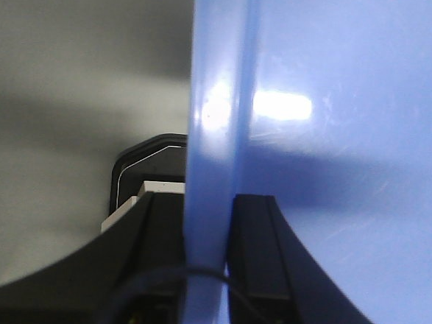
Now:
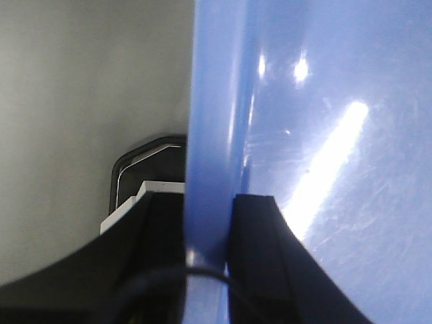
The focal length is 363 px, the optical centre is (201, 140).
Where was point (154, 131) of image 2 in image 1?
[154, 130]
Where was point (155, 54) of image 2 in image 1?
[154, 53]
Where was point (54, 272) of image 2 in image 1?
on the gripper
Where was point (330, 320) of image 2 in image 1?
on the gripper
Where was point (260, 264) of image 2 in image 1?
on the gripper
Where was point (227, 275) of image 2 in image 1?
on the gripper
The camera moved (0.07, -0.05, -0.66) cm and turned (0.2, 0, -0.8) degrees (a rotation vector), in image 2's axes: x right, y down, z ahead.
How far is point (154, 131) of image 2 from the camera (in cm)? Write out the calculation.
In image 1: (154, 130)
Lens distortion: small
Without the rotation = (154, 130) rotated by (-0.2, 0, 0.8) degrees = (154, 131)
Shift in x = 154 - 154 = 0 px, too small to triangulate
Depth by eye ≈ 103.9 cm
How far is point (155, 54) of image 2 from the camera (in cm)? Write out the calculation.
In image 1: (154, 53)
Lens distortion: small
Without the rotation = (154, 53) rotated by (-0.2, 0, 0.8) degrees = (155, 54)
Shift in x = 155 - 155 = 0 px, too small to triangulate
Depth by eye ≈ 100.8 cm
